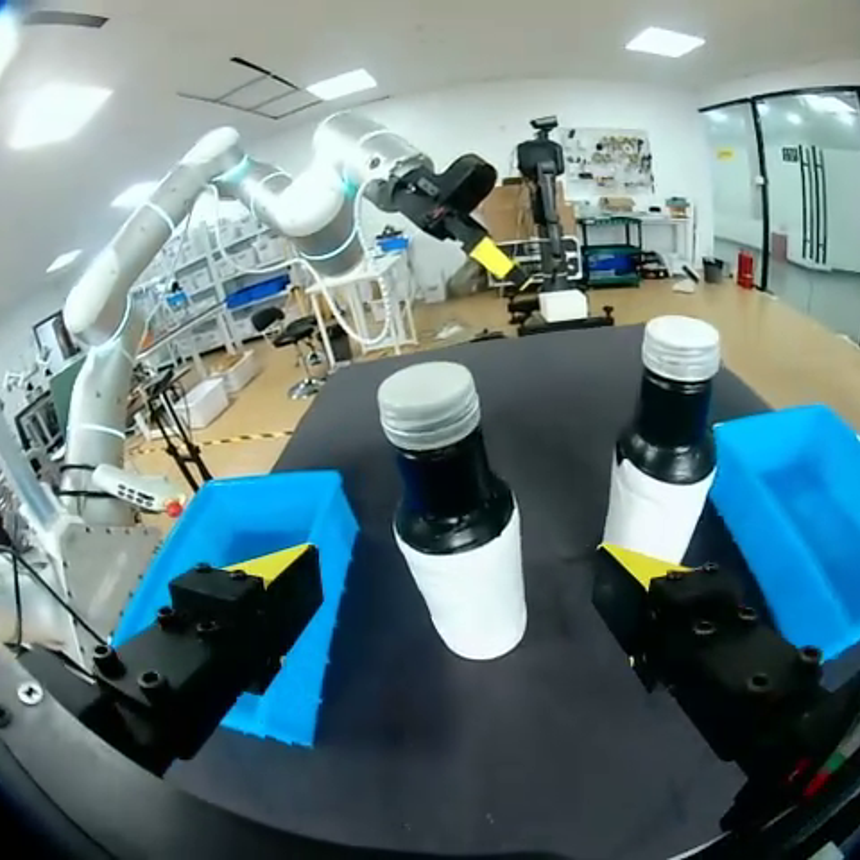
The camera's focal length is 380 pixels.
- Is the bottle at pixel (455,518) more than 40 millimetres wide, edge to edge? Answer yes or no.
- Yes
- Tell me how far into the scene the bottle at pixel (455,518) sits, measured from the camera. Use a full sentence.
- Seen from the camera, the bottle at pixel (455,518) lies at a depth of 6.2 inches.
